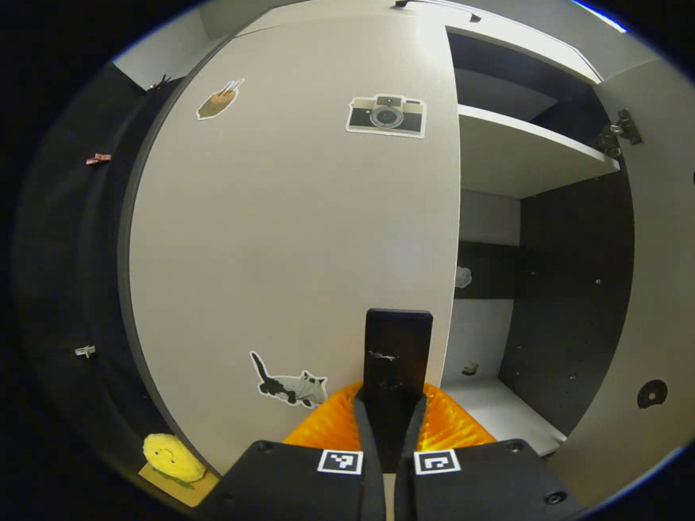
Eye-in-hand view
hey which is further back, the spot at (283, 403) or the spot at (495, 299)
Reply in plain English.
The spot at (495, 299) sits farther back.

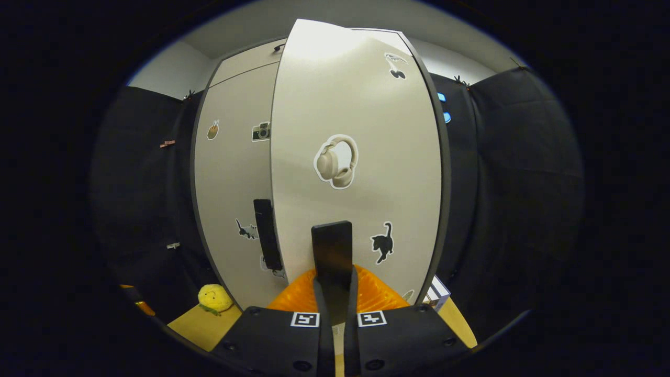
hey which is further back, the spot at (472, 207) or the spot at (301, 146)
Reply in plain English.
The spot at (472, 207) sits farther back.

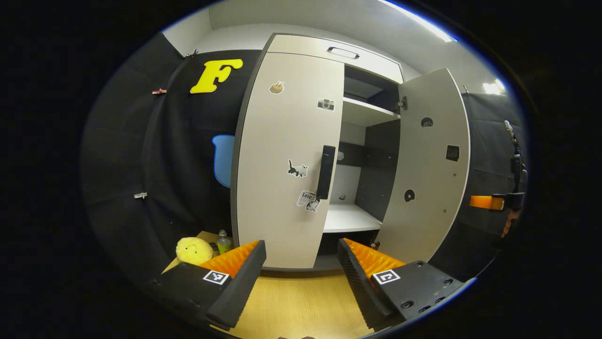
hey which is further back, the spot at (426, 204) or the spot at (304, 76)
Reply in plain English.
The spot at (304, 76) sits farther back.

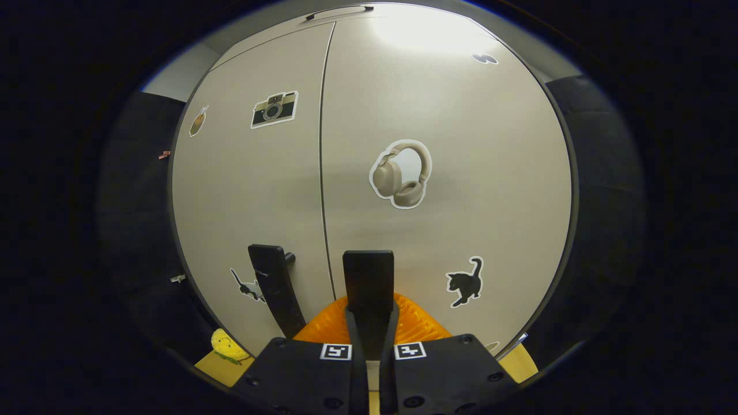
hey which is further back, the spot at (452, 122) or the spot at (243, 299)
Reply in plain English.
The spot at (243, 299) sits farther back.

